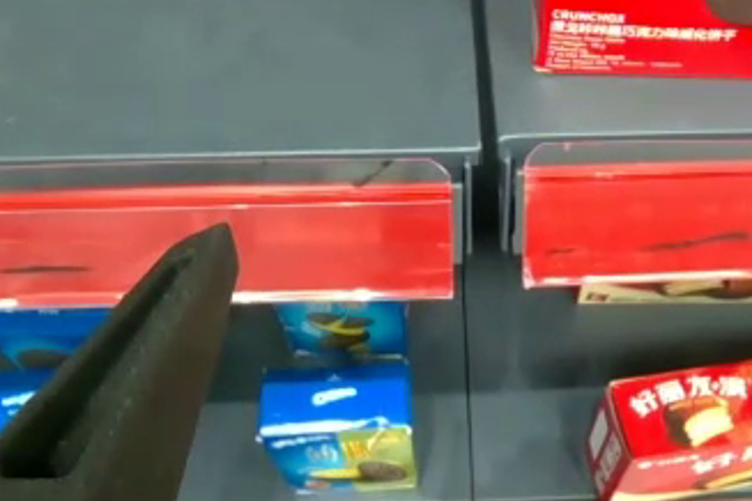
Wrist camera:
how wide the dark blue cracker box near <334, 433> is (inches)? ~3.8 inches.
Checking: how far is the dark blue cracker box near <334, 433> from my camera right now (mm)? ~478 millimeters.
